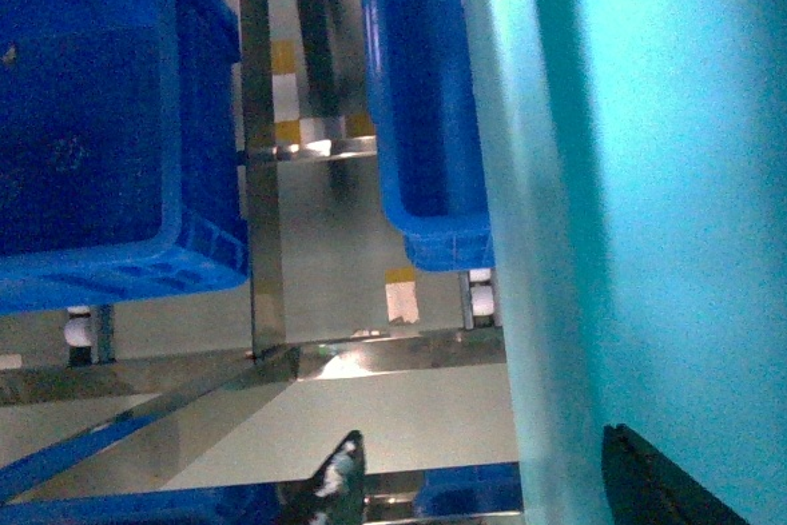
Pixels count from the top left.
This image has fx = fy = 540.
The gap from the gripper tips to the bin at (695, 195) is around 0.108 m.
